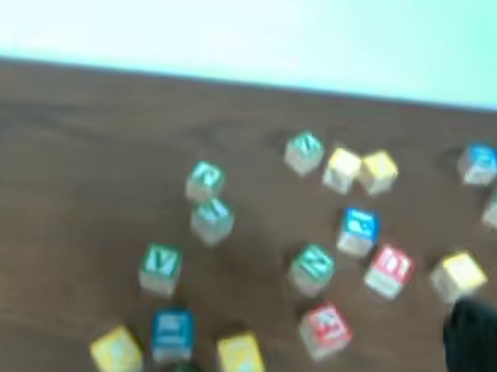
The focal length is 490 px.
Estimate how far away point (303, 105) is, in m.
0.621
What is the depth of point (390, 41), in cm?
58.0
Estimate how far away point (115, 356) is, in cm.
37.2
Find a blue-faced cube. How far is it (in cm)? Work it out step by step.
Location: (478, 166)
Edges: (479, 144), (479, 184)
Apparent span = 184 - 144 = 40 px
Actual span ≈ 4.6 cm
Distance from the camera = focal length · actual span / apparent span = 490 · 4.6 / 40 = 56.4 cm
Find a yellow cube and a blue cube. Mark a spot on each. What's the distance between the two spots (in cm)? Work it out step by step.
Yellow cube: at (239, 354), depth ≈ 37.9 cm
Blue cube: at (172, 324), depth ≈ 39.0 cm
Offset across the image ≈ 5.7 cm
Depth offset = 39.0 - 37.9 = 1.1 cm
Distance = √(offset across the image² + depth offset²) = √(5.7² + 1.1²) = 5.8 cm
